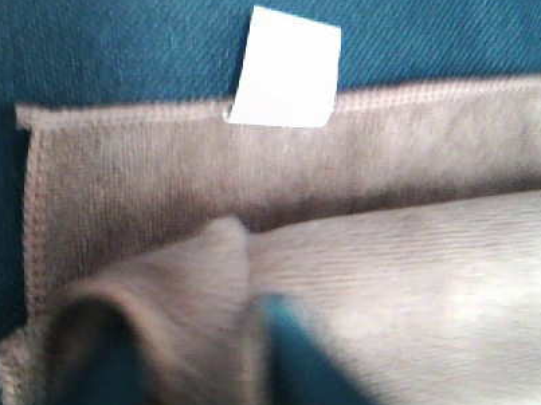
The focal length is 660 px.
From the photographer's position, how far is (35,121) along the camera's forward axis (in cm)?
15.5

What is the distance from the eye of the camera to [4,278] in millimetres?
154

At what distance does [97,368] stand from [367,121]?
0.13 metres

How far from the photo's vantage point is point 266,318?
0.11 metres

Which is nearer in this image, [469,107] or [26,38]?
[26,38]

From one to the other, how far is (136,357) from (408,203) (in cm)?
12.9

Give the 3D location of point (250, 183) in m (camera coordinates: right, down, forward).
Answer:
(-0.006, -0.005, 0.182)

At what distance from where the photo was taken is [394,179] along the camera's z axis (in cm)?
20.3

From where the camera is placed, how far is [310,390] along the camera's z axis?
87mm

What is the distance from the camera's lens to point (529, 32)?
0.751 feet

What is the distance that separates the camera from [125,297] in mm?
109

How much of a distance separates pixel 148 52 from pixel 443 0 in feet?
0.33

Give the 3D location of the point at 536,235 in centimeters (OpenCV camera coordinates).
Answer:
(7.4, 0.9, 19.6)

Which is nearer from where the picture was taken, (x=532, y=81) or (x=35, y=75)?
(x=35, y=75)

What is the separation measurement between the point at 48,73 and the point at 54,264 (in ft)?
0.15

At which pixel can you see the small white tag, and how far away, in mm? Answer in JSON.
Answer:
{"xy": [283, 69], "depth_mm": 188}

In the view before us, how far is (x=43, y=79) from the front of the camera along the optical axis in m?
0.16
